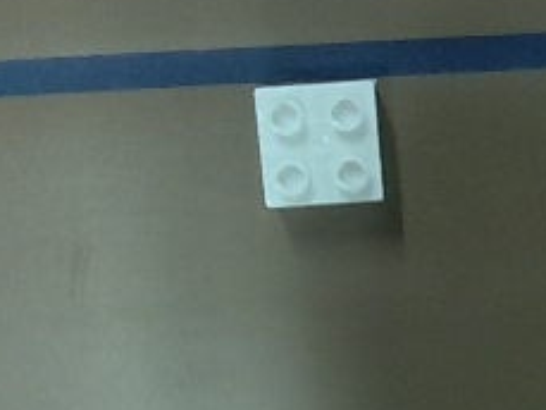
The white block near x=320, y=139 less wide than 0.06 m? Reply YES or NO.
=> YES
